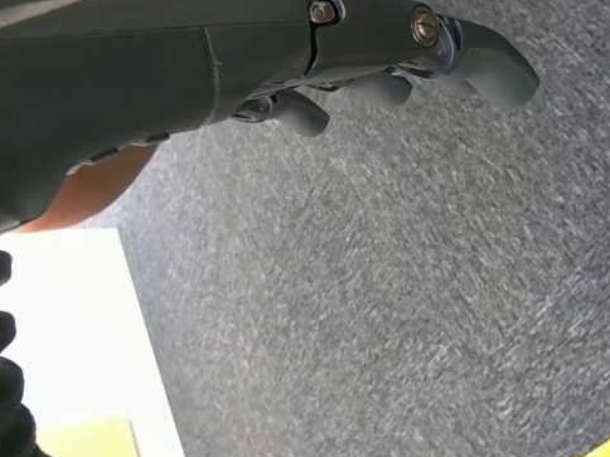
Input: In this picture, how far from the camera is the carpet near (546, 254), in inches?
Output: 26 inches
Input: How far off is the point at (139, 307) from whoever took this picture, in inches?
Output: 68 inches
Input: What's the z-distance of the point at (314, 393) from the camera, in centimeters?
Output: 102 centimeters
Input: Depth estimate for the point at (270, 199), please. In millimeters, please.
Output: 1155 millimeters
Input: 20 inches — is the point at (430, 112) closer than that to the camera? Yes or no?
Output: no
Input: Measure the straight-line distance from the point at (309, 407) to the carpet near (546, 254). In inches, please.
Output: 22 inches
